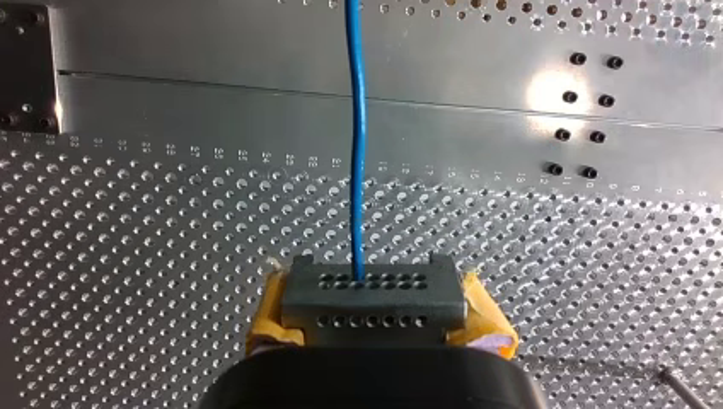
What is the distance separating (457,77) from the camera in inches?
16.44

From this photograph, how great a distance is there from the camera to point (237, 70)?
0.415 m

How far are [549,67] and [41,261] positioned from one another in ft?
1.543

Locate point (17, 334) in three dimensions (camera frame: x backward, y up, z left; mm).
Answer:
(-486, -110, 327)

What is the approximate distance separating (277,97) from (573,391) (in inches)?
15.67

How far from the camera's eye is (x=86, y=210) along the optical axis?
45.0 cm

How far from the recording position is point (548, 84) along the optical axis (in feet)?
1.377

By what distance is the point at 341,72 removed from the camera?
1.362 ft

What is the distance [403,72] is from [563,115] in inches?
5.45

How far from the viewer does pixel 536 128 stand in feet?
1.413

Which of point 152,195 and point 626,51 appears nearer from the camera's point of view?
point 626,51

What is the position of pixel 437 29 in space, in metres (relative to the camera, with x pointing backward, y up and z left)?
(-0.406, 0.149, -0.058)

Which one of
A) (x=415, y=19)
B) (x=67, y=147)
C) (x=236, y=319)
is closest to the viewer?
(x=415, y=19)

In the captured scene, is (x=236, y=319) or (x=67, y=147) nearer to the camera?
(x=67, y=147)

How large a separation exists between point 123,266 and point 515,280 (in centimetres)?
35.8

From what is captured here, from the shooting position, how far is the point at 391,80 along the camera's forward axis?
0.418 meters

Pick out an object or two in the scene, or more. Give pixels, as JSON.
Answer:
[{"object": "cable", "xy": [355, 128]}]

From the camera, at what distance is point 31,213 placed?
0.450 metres
